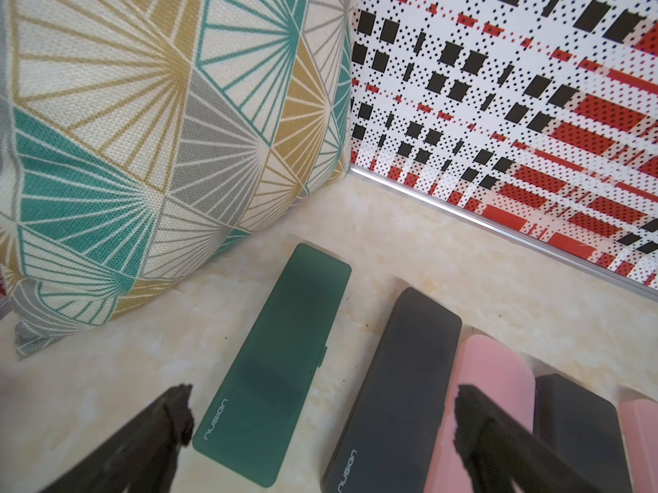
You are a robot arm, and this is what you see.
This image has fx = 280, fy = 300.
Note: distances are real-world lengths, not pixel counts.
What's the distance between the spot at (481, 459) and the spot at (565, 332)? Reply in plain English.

The segment joining the spot at (481, 459) and the spot at (565, 332) has a length of 36.6 centimeters.

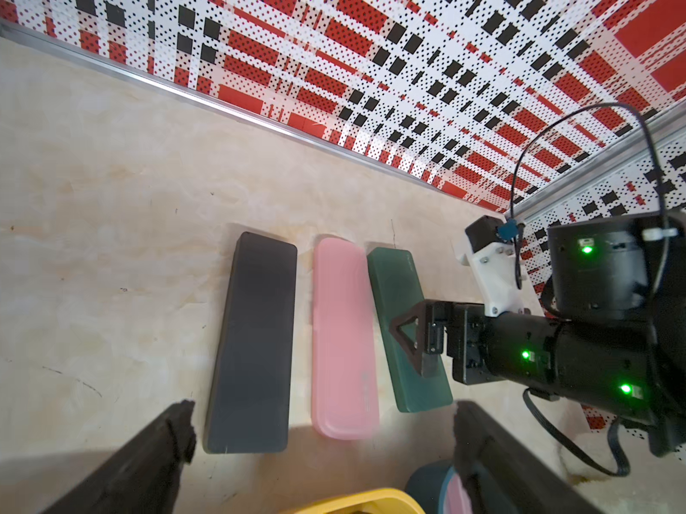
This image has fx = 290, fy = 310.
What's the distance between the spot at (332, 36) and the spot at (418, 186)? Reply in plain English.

The segment joining the spot at (332, 36) and the spot at (418, 186) has a length of 28.7 centimeters.

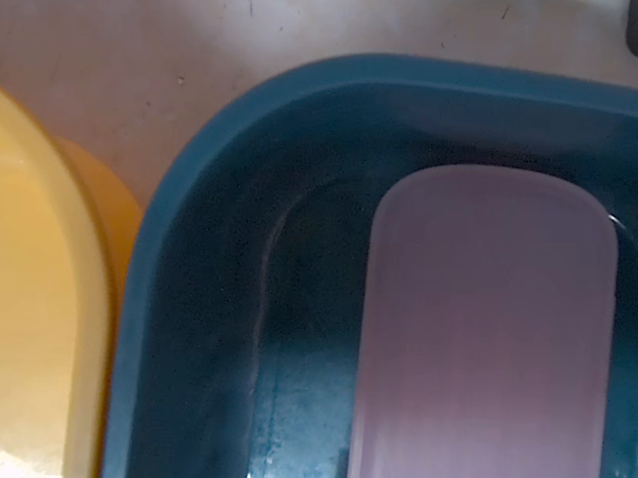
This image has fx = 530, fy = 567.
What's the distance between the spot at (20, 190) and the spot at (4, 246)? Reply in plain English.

The segment joining the spot at (20, 190) and the spot at (4, 246) has a length of 1.6 centimeters.

